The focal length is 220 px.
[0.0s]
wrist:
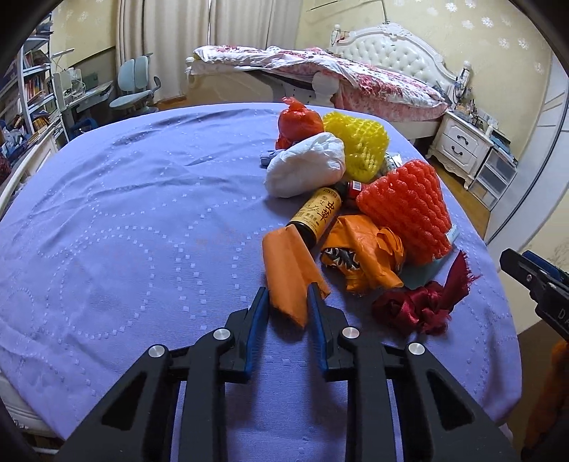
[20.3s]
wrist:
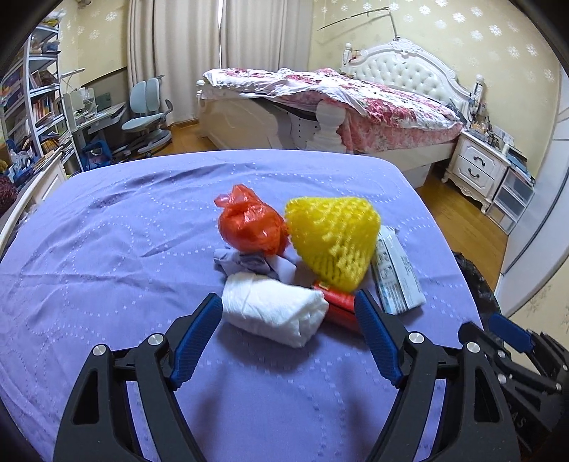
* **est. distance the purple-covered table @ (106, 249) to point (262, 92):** 0.874 m
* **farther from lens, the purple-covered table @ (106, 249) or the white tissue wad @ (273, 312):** the purple-covered table
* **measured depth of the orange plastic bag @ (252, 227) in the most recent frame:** 0.125 m
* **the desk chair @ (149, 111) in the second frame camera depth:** 1.644 m
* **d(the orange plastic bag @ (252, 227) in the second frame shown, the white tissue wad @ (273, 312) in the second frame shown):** 0.049 m
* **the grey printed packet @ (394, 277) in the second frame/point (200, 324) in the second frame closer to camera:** point (200, 324) in the second frame
